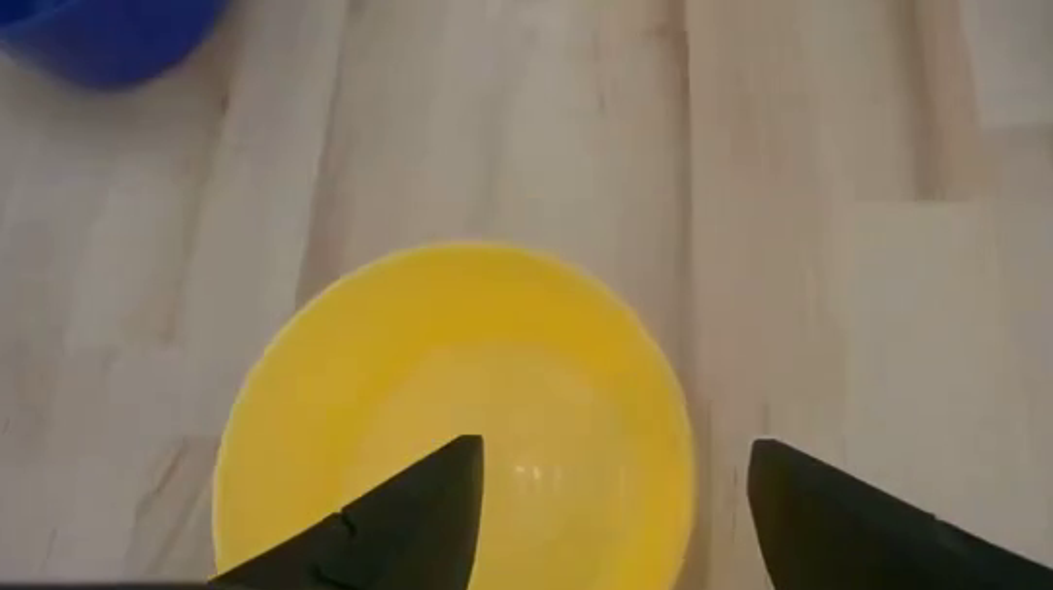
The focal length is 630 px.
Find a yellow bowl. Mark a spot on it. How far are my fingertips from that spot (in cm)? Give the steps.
Where the fingertips would meet: at (632, 460), depth ≈ 10.9 cm
Yellow bowl: at (465, 340), depth ≈ 19.7 cm
Forward = object depth − fingertip depth = 19.7 − 10.9 = 8.8 cm
Right of the fingertips ≈ -4.3 cm
Down from the fingertips ≈ -2.2 cm
Distance = √(forward² + right² + down²) = √(8.8² + (-4.3)² + (-2.2)²) = 10.0 cm
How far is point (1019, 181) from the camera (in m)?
0.20
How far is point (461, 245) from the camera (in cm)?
16.8
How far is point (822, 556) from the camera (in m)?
0.08
